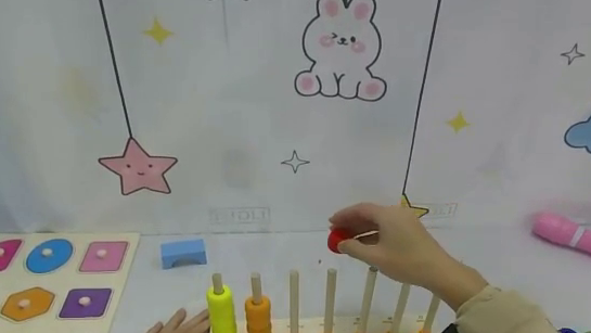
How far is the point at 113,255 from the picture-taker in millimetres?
735

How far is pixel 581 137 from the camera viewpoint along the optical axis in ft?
2.383

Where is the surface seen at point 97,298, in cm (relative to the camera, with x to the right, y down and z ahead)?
(-25.9, 19.2, 65.8)

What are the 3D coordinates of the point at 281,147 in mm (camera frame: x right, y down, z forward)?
(-19, -27, 722)

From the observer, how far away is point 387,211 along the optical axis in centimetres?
48.3

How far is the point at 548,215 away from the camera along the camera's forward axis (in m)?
0.789

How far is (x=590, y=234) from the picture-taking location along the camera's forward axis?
2.454 feet

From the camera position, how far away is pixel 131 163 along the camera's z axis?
71.9 cm

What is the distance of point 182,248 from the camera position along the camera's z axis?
72.4 cm

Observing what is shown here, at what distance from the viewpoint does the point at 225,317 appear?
0.552 meters

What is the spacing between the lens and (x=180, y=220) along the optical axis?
0.781 m

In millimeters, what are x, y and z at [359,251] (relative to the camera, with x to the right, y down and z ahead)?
(64, 94, 500)
